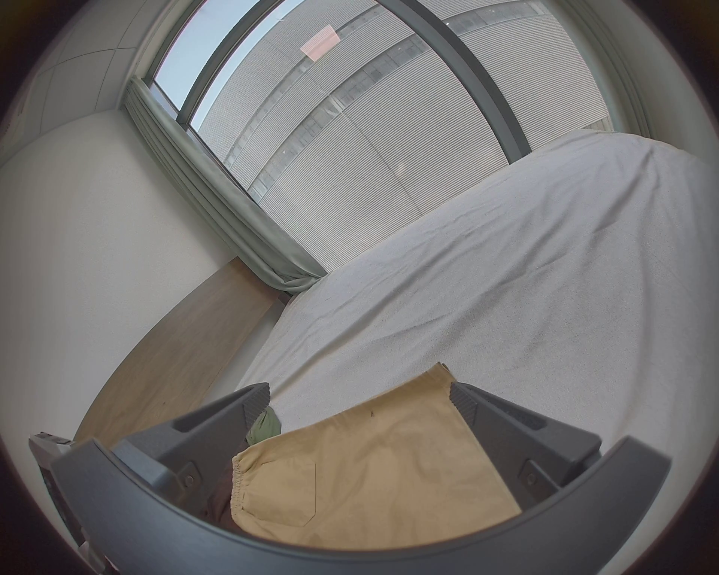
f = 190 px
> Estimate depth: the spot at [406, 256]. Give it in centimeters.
It's 64.9 centimeters away.
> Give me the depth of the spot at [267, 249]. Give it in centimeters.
111.0 centimeters or so.
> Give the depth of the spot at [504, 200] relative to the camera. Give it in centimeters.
47.6 centimeters.
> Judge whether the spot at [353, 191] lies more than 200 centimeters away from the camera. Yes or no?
no
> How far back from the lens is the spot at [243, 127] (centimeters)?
The depth is 85.4 centimeters.
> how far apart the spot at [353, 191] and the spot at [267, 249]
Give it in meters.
Best guess: 0.616 meters.
